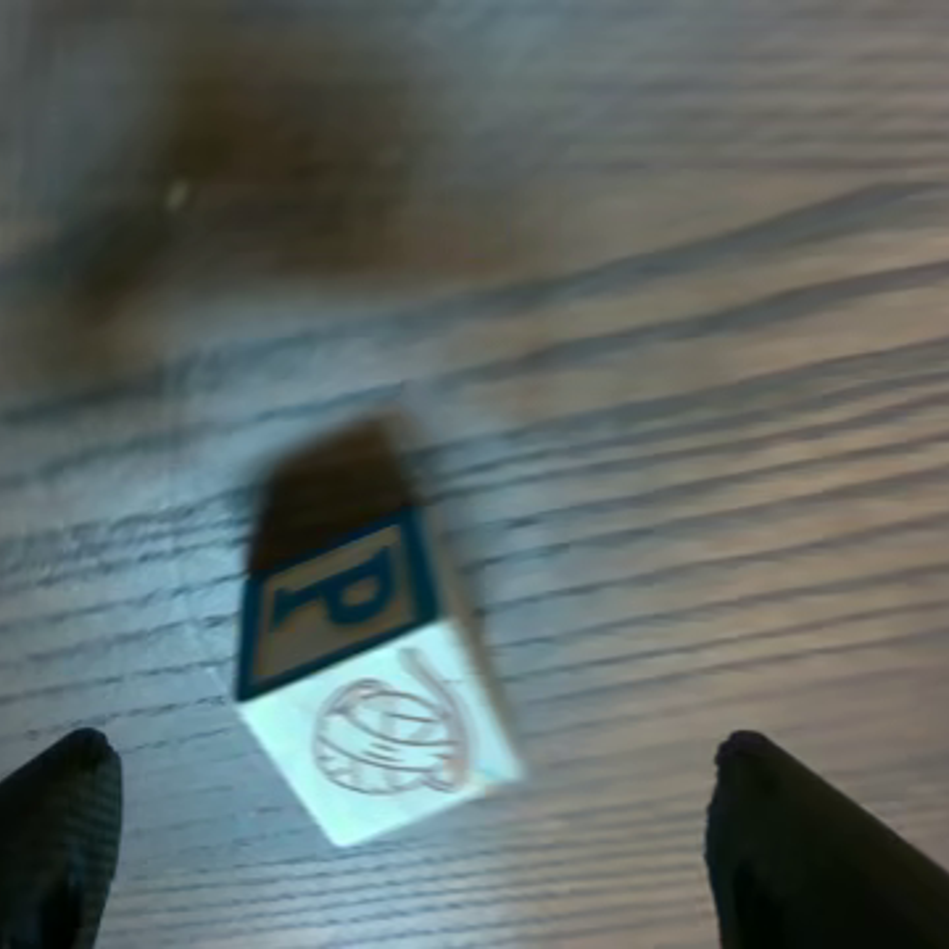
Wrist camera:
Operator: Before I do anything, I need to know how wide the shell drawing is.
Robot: 19 millimeters
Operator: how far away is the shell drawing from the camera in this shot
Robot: 109 millimeters
